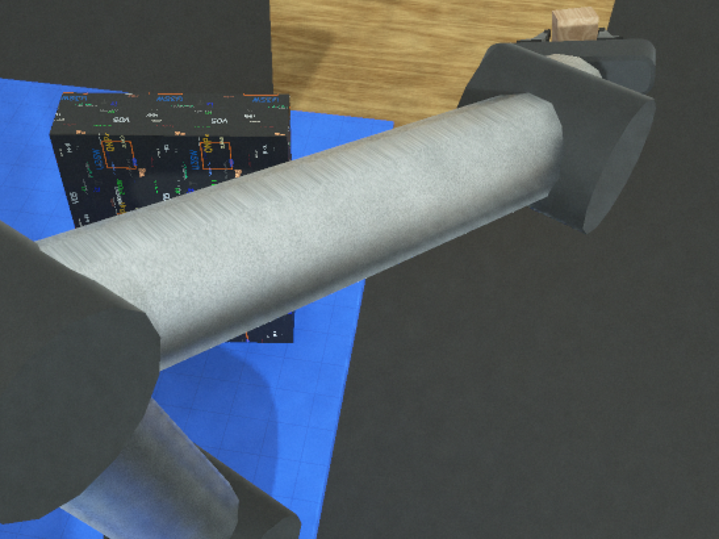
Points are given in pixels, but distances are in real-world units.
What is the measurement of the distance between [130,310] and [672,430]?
168.9 cm

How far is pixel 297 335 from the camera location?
37.03 inches

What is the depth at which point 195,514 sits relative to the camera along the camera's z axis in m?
0.552

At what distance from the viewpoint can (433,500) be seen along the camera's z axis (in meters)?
1.736

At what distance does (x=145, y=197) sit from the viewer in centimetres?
78.0

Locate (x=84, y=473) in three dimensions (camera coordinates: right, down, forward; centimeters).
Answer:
(-12.0, 8.9, 39.1)

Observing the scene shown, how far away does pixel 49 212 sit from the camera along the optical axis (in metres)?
1.049

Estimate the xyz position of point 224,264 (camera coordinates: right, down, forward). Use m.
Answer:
(-0.063, -0.002, 0.426)

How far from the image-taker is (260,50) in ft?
8.861

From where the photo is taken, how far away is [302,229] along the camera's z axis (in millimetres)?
459

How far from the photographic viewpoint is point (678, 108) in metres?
2.570

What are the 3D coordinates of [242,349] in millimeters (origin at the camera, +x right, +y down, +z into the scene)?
(-119, 81, 926)

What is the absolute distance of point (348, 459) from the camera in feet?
5.864
